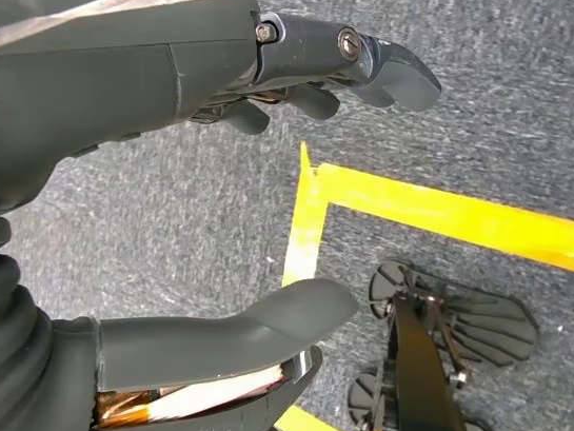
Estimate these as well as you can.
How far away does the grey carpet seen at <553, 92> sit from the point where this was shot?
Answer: approx. 46.9 centimetres
